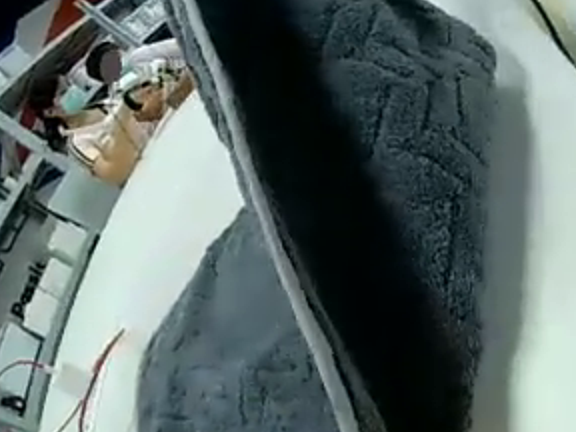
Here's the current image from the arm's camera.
Subtracting the depth of point column 163, row 123 from that of point column 39, row 173 gives 137.0 cm.
Relative to the camera, point column 525, row 105 sits at a depth of 17.7 cm.
The estimated depth of the grey towel at pixel column 339, row 151 from the camera is 13.2 cm.
Looking at point column 335, row 1 and point column 157, row 161, the one further back is point column 157, row 161.
The range from the camera to point column 405, row 225 is 12.6 cm.
The distance from the camera to point column 451, row 305 is 11.9 cm.
